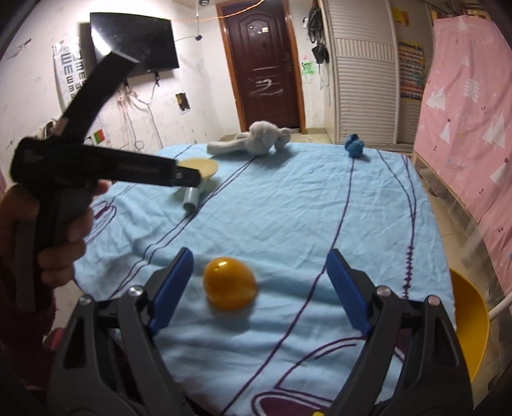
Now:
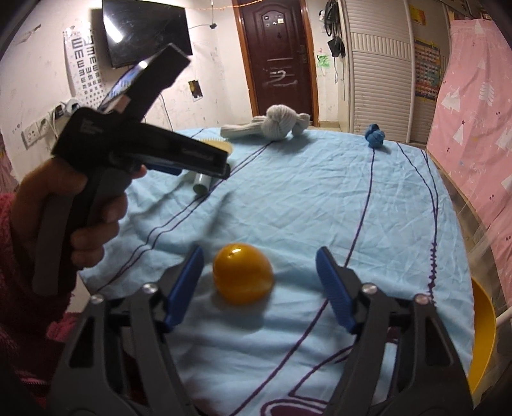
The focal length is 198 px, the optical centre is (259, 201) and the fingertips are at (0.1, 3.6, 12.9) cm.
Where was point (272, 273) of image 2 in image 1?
[255, 281]
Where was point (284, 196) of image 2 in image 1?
[266, 211]
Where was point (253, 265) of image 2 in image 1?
[238, 276]
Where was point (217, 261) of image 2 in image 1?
[206, 273]
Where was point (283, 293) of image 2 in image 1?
[266, 299]
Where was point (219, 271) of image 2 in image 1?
[208, 282]
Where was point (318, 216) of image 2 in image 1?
[297, 228]
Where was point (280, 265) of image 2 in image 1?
[263, 274]
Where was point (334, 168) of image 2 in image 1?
[314, 180]
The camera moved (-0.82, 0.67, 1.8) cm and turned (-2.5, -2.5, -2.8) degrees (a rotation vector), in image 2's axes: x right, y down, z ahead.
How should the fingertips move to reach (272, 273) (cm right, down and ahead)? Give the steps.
Same point in image 1: (255, 281)
Lens distortion: too large to triangulate
Estimated depth ≈ 12.2 cm
Right of the camera ≈ 0.9 cm
Down from the camera ≈ 4.6 cm
Offset = (right, down, depth) - fingertips = (0.9, 4.6, 12.2) - (0.1, 3.6, 12.9) = (0.8, 1.0, -0.7) cm
Is that point where the fingertips would close? yes
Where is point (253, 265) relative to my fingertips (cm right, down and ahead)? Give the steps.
Same point in image 1: (238, 276)
Lens distortion: too large to triangulate
Estimated depth ≈ 11.0 cm
Right of the camera = (x - centre x) · depth / focal length = (253 - 259) · 11.0 / 198 = -0.3 cm
Down from the camera = (y - centre y) · depth / focal length = (265 - 201) · 11.0 / 198 = 3.6 cm
Offset = (right, down, depth) - fingertips = (-0.3, 3.6, 11.0) - (0.1, 3.6, 12.9) = (-0.4, 0.0, -1.9) cm
Is that point where the fingertips would close? yes
